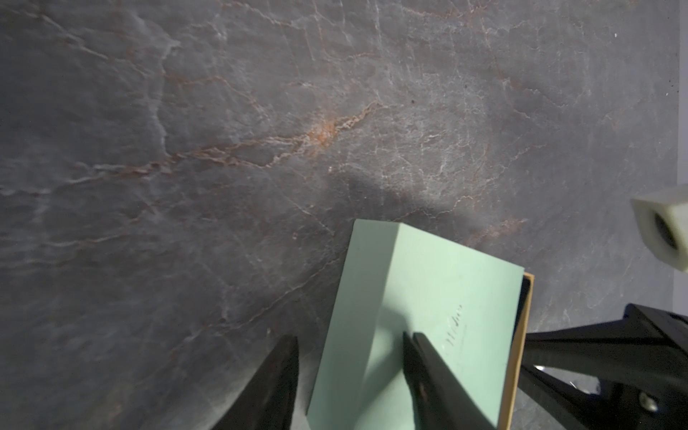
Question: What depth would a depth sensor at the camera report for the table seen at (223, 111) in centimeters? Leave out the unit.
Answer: 9.5

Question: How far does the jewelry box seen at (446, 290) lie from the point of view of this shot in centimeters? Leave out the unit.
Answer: 10.6

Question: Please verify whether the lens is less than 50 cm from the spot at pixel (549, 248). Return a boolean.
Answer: True

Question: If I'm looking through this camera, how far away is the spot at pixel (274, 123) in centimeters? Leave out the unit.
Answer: 10.4

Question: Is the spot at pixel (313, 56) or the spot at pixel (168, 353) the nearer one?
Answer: spot at pixel (168, 353)

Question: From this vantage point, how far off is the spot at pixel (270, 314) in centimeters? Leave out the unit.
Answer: 10.5

